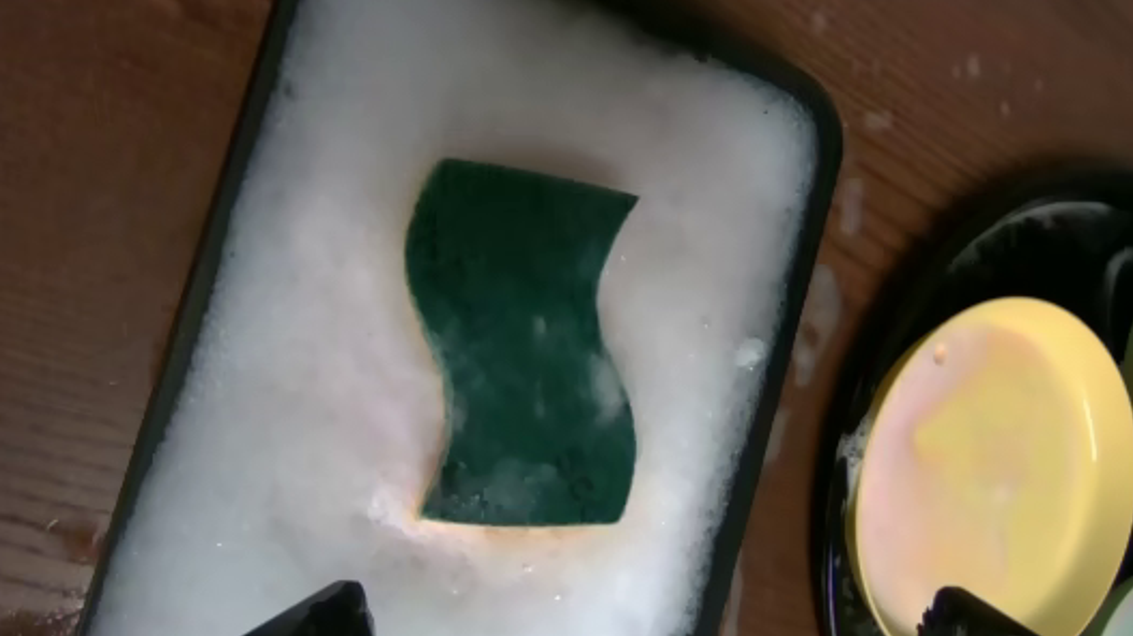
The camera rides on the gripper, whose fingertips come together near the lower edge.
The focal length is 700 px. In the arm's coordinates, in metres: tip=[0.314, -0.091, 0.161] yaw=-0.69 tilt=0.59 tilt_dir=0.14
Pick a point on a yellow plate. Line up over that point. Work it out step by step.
Yellow plate: at (998, 480)
Spot straight below the gripper: (468, 469)
Gap right in the picture ≈ 0.262 m
Gap up in the picture ≈ -0.024 m
Picture right, in the arm's axes = (cos(yaw), sin(yaw)) = (cos(-0.69), sin(-0.69)) = (0.771, -0.637)
Picture up, in the arm's axes = (-sin(yaw), cos(yaw)) = (0.637, 0.771)
Move = gap right · picture right + gap up · picture up = 0.262 · (0.771, -0.637) + (-0.024) · (0.637, 0.771) = (0.187, -0.185) m
New position = tip + move = (0.314, -0.091) + (0.187, -0.185) = (0.501, -0.276) m
Distance to move = √(0.187² + (-0.185)²) = 0.263 m
Lined up before moving (within 0.02 m)? 0.263 ≥ 0.02, so no
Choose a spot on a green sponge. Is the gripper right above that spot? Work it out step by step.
Green sponge: at (510, 233)
Spot straight below the gripper: (468, 469)
Gap right in the picture ≈ 0.012 m
Gap up in the picture ≈ 0.075 m
Picture right, in the arm's axes = (cos(yaw), sin(yaw)) = (cos(-0.69), sin(-0.69)) = (0.771, -0.637)
Picture up, in the arm's axes = (-sin(yaw), cos(yaw)) = (0.637, 0.771)
Move = gap right · picture right + gap up · picture up = 0.012 · (0.771, -0.637) + 0.075 · (0.637, 0.771) = (0.057, 0.050) m
New position = tip + move = (0.314, -0.091) + (0.057, 0.050) = (0.371, -0.041) m
Distance to move = √(0.057² + 0.050²) = 0.076 m
Lined up (within 0.02 m)? 0.076 ≥ 0.02, so no
